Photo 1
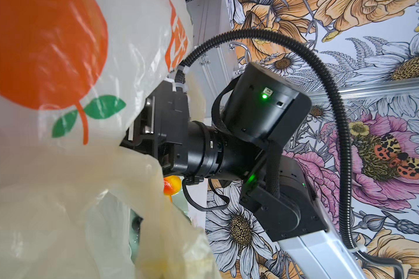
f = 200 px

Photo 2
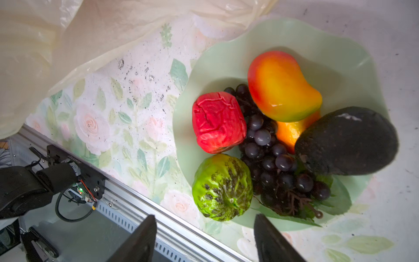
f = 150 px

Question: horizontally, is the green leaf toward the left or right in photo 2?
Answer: Right

